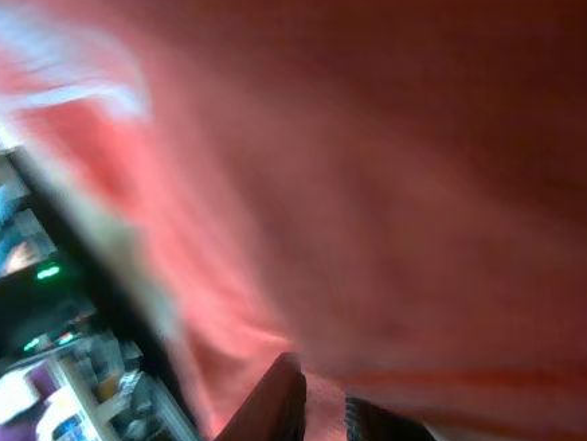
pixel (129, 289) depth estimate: 36.4 centimeters
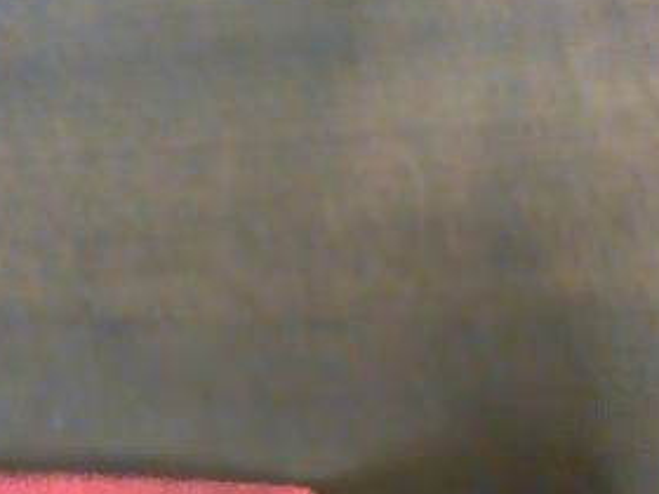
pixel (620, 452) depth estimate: 9.7 centimeters
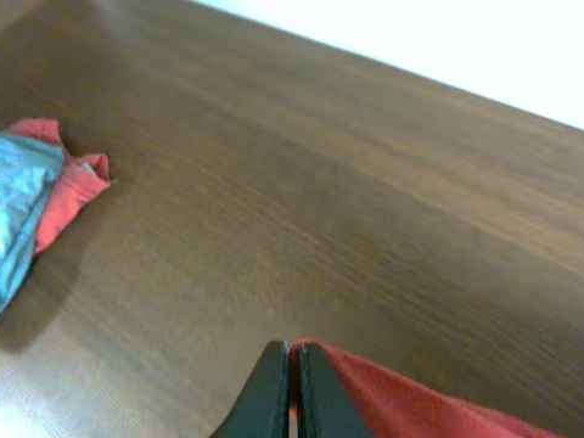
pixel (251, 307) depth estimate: 33.3 centimeters
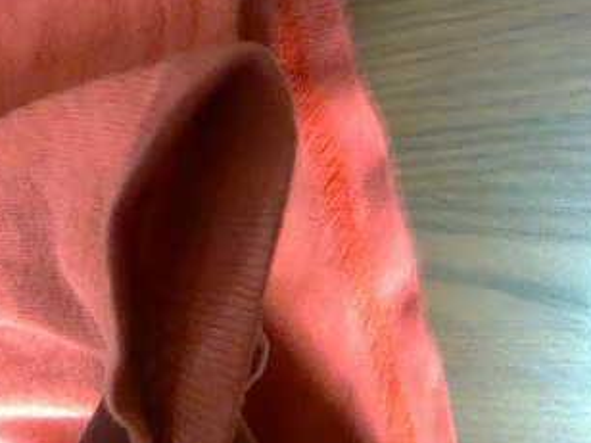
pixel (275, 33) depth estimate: 11.1 centimeters
